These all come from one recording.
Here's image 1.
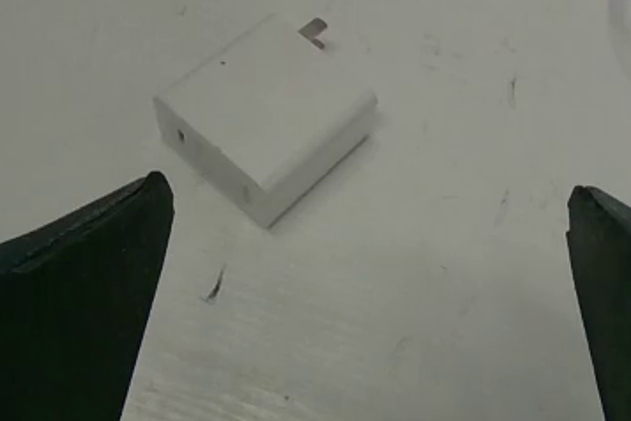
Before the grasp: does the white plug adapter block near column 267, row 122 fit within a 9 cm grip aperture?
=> Yes.
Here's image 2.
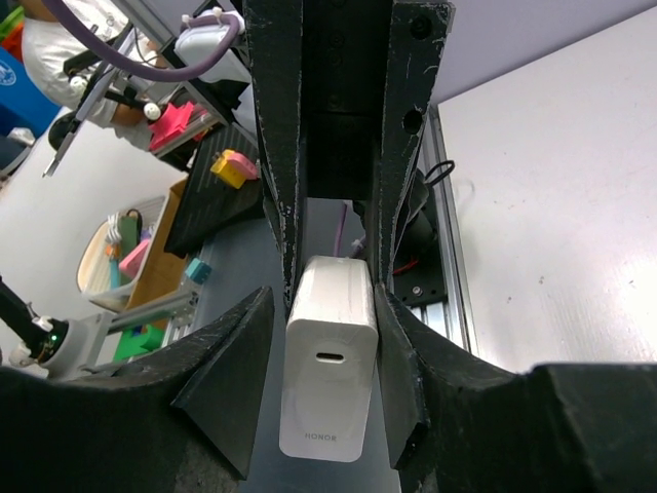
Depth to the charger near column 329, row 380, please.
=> 13.1 cm.
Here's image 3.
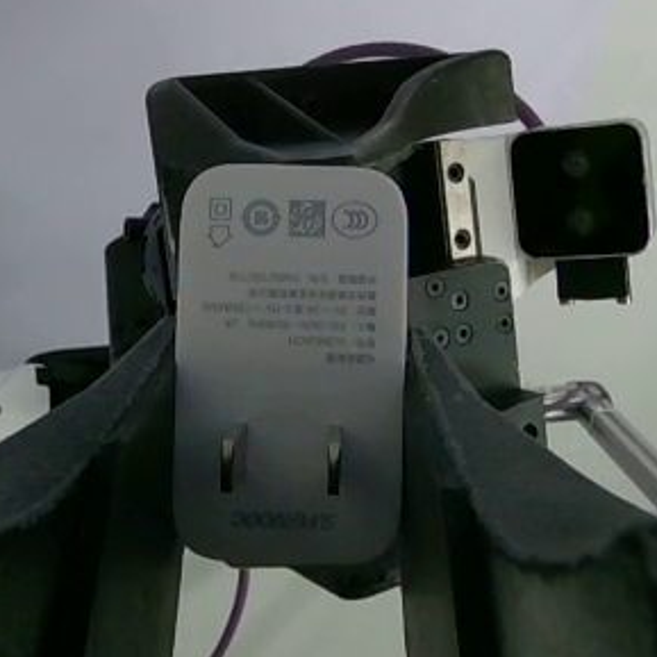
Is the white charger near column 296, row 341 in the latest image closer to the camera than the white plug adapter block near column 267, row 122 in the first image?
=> Yes.
